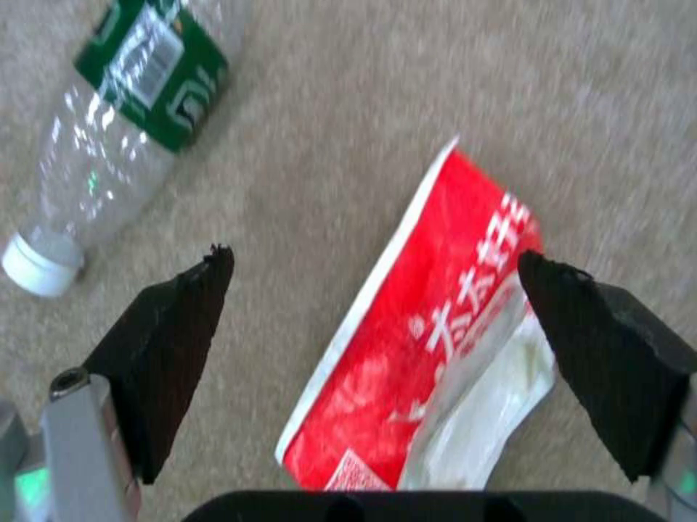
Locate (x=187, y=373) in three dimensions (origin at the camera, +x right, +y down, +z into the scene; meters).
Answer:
(-0.043, 0.022, 0.093)

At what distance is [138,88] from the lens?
17.8cm

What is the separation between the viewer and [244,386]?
0.203 metres

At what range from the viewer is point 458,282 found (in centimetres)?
18.3

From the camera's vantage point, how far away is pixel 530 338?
0.176m

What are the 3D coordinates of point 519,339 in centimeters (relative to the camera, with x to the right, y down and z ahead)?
(8.5, 2.9, 17.6)

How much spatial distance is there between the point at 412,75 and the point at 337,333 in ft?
0.426

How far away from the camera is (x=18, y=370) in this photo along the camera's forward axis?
21.8 cm

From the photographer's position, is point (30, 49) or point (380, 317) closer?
point (380, 317)

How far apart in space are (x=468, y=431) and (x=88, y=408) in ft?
0.516

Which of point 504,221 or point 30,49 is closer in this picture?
point 504,221

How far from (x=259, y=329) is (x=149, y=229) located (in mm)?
89

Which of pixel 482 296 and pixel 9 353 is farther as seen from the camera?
pixel 9 353

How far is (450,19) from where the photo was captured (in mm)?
225

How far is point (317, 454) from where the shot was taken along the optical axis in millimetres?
182

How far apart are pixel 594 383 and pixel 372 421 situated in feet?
0.358

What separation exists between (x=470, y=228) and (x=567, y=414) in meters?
0.088

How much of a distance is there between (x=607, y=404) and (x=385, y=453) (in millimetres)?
110

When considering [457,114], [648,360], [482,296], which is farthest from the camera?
[457,114]

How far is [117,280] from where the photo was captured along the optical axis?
0.222 m

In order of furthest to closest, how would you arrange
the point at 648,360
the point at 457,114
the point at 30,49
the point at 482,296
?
the point at 30,49, the point at 457,114, the point at 482,296, the point at 648,360

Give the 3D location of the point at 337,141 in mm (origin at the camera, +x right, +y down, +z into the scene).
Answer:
(-7, -57, 220)

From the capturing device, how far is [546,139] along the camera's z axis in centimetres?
20.6
